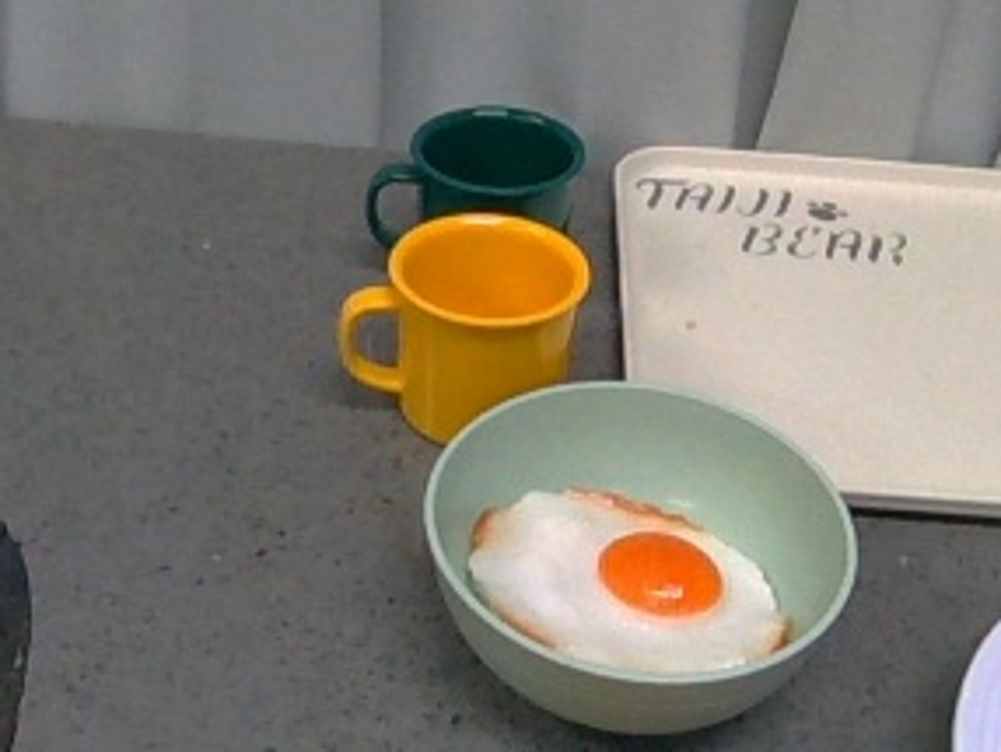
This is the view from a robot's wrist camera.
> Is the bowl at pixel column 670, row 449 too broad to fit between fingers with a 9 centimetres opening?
yes
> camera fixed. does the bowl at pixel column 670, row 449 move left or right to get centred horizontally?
left
